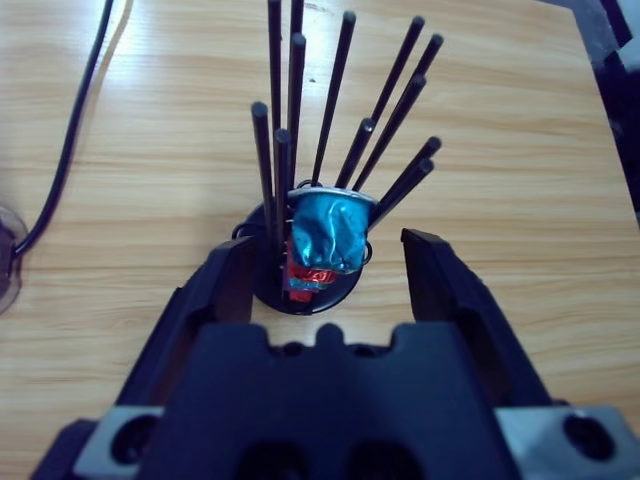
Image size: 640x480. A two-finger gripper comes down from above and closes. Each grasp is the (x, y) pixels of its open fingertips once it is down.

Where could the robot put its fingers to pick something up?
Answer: [[372, 97], [408, 146]]

